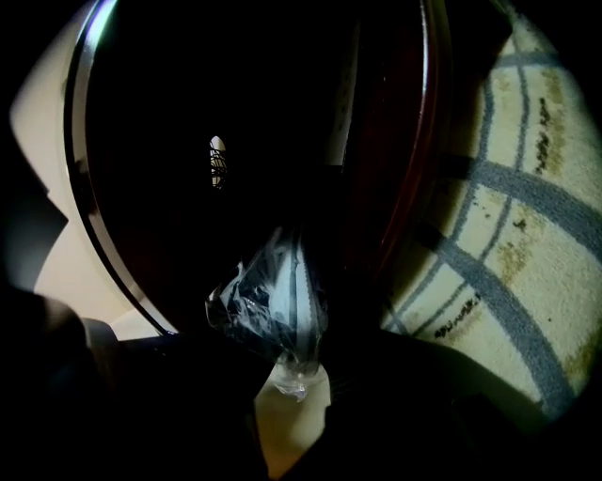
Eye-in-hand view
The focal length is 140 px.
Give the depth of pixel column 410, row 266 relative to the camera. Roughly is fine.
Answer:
16 centimeters from the camera.
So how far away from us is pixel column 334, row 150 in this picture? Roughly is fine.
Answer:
I'd estimate 16 centimeters.
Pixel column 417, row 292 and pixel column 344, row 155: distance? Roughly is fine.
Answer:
Straight line: 18 centimeters.
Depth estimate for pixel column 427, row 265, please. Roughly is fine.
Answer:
Roughly 14 centimeters.
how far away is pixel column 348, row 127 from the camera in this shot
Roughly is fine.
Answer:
About 11 centimeters from the camera.
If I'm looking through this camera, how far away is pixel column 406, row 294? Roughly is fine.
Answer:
The depth is 16 centimeters.
